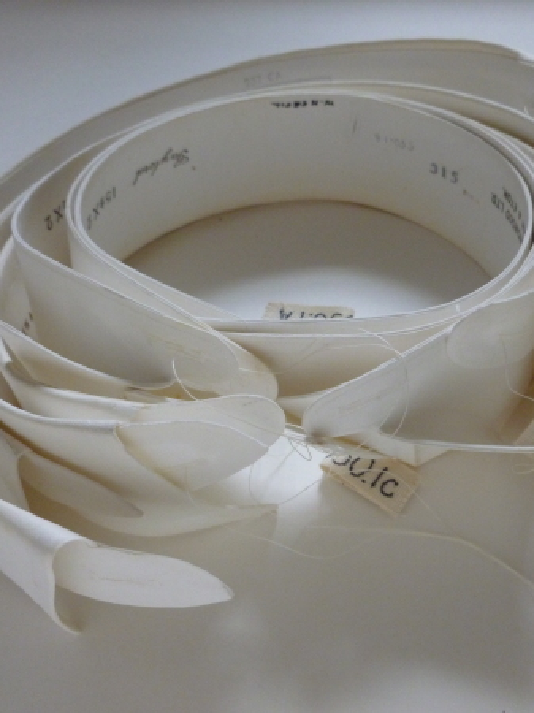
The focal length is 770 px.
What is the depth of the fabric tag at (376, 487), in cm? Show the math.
Edge pixels: (325, 458), (404, 507)
True size ≈ 2.9 cm
Size in the image = √((404 − 325)² + (507 − 458)²) = 93 px
Distance from the camera = focal length × true size / size in the image = 770 × 2.9 / 93 = 24.0 cm
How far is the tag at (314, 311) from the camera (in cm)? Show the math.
Edge pixels: (264, 310), (354, 315)
True size ≈ 3.2 cm
Size in the image = √((354 − 264)² + (315 − 310)²) = 90 px
Distance from the camera = focal length × true size / size in the image = 770 × 3.2 / 90 = 27.4 cm
